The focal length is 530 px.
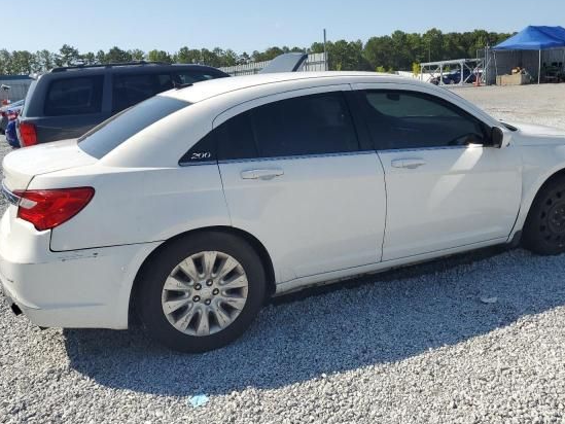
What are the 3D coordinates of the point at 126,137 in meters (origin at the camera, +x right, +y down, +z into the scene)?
(-0.98, -0.47, 3.34)

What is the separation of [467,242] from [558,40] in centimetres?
3432

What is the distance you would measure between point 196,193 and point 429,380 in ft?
5.51

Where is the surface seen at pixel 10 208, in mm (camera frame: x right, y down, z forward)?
(-1650, -22, 3239)

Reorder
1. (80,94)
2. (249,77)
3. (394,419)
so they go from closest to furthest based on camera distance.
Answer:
(394,419)
(249,77)
(80,94)

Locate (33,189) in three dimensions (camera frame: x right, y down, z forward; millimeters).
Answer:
(-1376, -122, 2943)

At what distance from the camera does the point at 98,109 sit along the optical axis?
24.6ft

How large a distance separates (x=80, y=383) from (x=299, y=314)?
1494 mm

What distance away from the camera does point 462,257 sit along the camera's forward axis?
4.59 meters

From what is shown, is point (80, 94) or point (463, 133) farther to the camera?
point (80, 94)

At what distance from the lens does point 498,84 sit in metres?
37.6

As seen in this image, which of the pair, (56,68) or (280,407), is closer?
(280,407)

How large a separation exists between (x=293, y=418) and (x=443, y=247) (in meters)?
1.88

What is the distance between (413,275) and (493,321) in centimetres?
91

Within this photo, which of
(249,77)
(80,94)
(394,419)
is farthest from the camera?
(80,94)

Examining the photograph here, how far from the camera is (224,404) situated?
110 inches

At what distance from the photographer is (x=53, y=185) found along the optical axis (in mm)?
2917

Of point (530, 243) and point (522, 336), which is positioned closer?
point (522, 336)

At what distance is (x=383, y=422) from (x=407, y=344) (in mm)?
776

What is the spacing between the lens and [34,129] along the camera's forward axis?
7.11m

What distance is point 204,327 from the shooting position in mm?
3246

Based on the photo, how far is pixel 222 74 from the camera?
27.6ft

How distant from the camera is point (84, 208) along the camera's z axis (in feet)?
9.50
